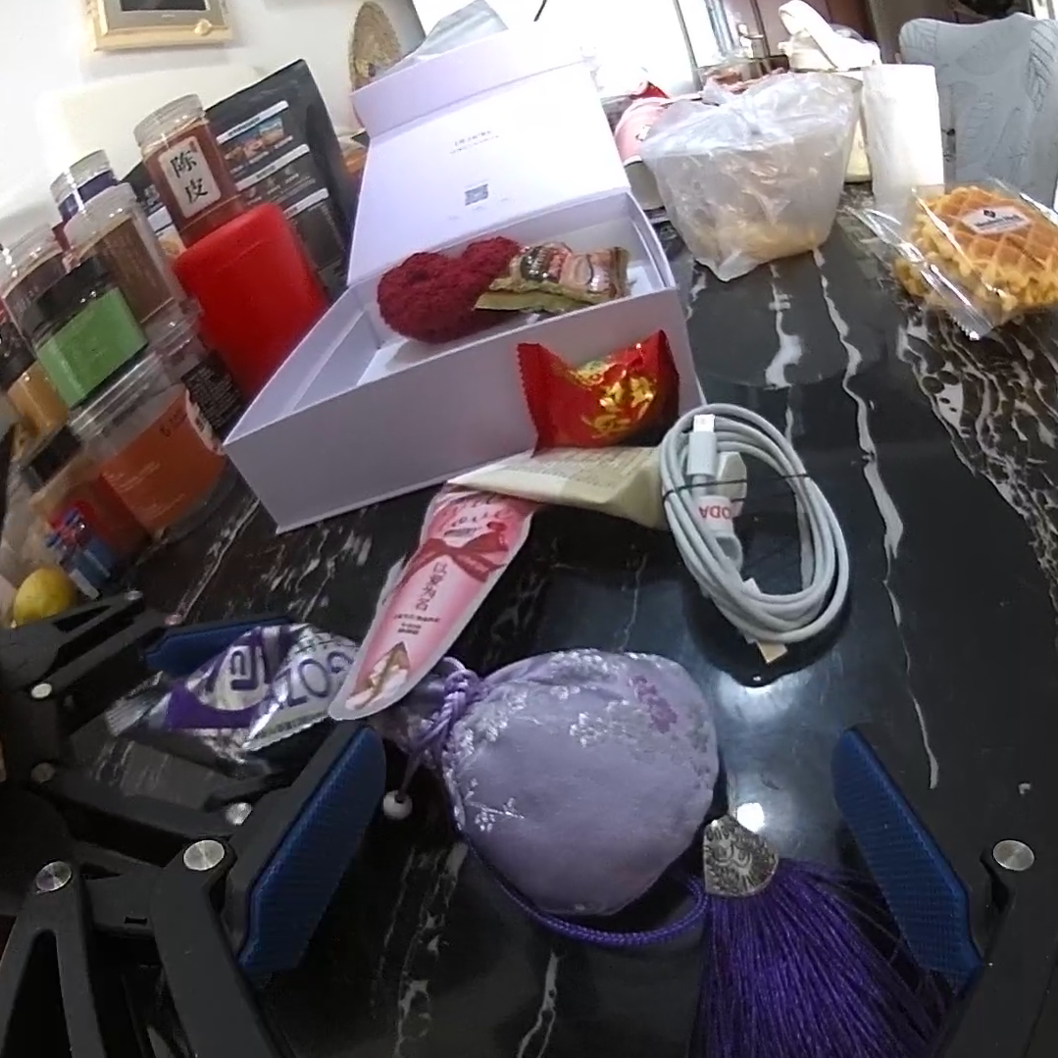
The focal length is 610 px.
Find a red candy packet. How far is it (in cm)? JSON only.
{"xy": [619, 396], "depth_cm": 20.8}
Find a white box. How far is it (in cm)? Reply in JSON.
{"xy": [493, 135], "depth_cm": 41.3}
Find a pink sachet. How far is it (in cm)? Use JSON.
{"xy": [472, 533], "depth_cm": 19.7}
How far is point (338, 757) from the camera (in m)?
0.10
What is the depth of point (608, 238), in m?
0.39
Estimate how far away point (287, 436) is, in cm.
24.5
